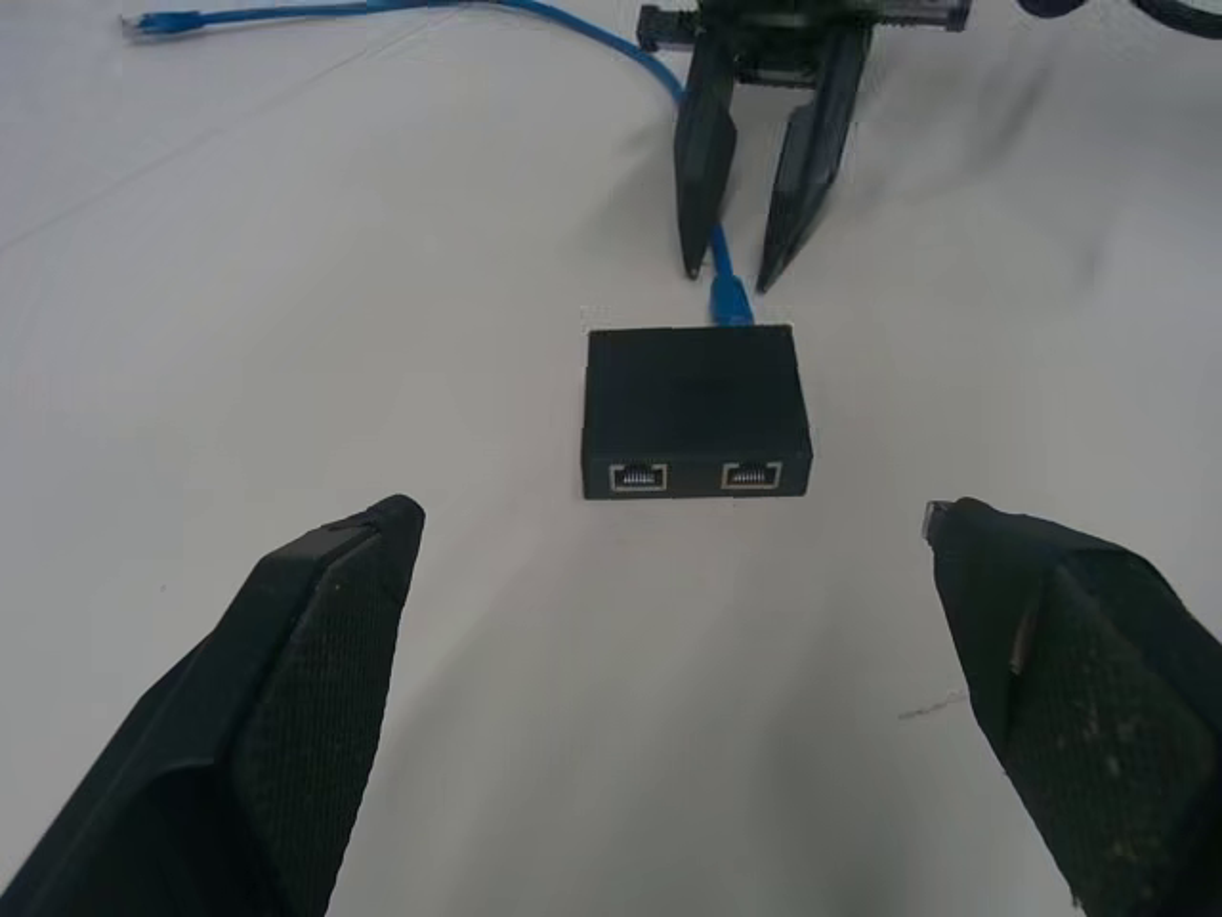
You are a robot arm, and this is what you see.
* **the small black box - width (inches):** 2.0
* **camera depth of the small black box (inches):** 7.0
